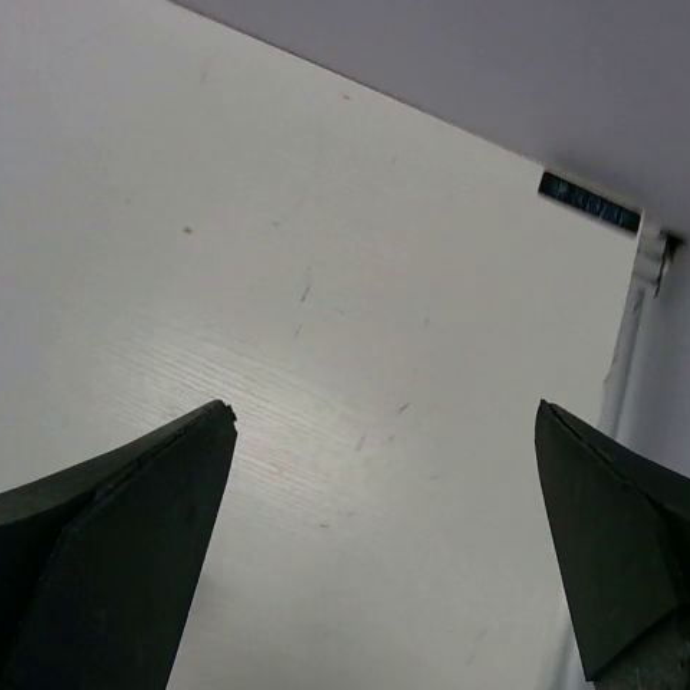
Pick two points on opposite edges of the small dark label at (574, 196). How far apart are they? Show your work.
Actual span ≈ 11.0 cm
Edge pixels: (541, 181), (637, 225)
Span in the image = √((637 − 541)² + (225 − 181)²) = 106 px
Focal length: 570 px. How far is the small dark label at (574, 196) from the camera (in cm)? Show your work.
Distance from the camera = focal length × actual span ÷ span in the image = 570 × 11.0 ÷ 106 = 59.2 cm
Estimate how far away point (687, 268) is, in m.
0.582
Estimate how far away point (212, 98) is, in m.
0.515
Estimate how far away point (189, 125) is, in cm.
50.1
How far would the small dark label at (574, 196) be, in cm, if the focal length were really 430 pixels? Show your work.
Distance from the camera = focal length × actual span ÷ span in the image = 430 × 11.0 ÷ 106 = 44.6 cm
